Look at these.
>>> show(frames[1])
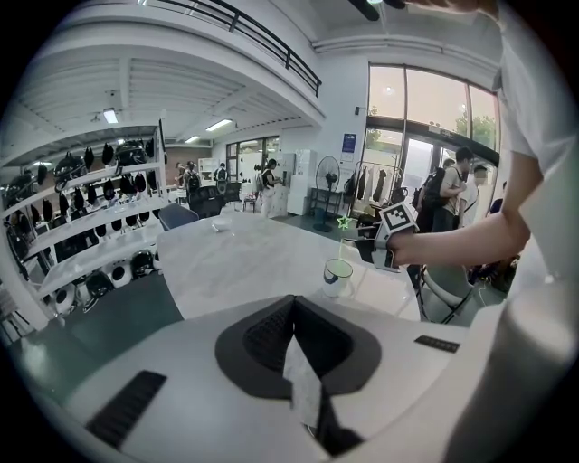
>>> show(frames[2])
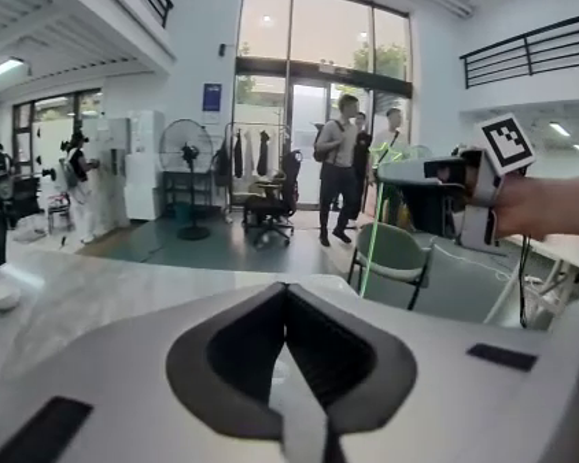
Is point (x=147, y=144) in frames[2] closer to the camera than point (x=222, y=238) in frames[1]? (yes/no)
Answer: no
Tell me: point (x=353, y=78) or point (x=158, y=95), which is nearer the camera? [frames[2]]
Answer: point (x=158, y=95)
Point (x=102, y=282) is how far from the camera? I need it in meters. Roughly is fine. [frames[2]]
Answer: 0.48m
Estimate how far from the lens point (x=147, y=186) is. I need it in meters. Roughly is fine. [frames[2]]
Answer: 2.65m
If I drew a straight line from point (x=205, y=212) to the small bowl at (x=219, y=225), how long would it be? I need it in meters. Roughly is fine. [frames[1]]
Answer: 1.18m
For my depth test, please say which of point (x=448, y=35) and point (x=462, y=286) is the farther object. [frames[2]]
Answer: point (x=448, y=35)
